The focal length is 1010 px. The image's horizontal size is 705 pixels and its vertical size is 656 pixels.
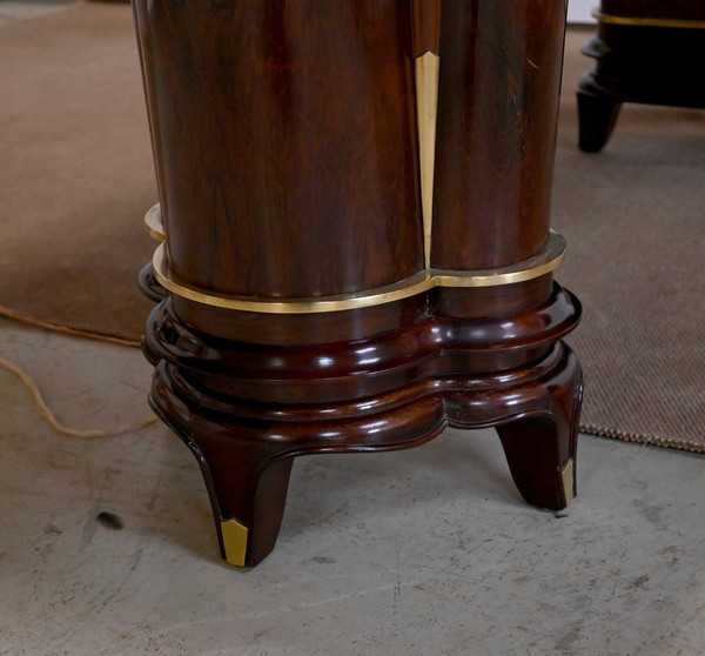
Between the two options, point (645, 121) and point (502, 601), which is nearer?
point (502, 601)

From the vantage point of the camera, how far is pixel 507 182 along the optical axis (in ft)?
3.22

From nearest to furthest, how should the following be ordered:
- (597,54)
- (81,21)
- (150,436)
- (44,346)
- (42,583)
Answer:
(42,583)
(150,436)
(44,346)
(597,54)
(81,21)

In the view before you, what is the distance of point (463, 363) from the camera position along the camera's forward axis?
1045mm

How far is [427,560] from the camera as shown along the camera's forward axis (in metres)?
1.09

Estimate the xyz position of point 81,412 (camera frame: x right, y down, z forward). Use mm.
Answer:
(-380, 118, 1420)

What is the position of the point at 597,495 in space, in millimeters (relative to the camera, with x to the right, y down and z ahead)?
(291, 199, 1202)

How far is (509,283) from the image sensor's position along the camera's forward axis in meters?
1.02

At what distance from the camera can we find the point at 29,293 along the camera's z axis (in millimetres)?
1772

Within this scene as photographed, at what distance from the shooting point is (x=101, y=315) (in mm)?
1686

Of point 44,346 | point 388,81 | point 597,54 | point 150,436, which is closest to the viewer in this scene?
point 388,81

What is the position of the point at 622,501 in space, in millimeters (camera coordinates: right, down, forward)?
(317, 204, 1189)

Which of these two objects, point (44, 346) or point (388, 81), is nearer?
point (388, 81)

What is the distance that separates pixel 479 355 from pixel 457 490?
25 cm

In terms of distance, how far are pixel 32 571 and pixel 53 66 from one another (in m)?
2.81

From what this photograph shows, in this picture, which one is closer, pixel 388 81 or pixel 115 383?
pixel 388 81

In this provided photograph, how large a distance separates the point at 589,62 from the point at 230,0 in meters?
2.76

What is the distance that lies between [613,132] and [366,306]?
6.33 feet

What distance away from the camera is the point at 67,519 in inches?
46.4

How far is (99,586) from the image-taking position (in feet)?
3.48

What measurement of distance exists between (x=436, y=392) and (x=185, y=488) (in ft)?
1.21

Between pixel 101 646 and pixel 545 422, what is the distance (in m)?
0.51

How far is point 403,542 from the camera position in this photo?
1.12 meters
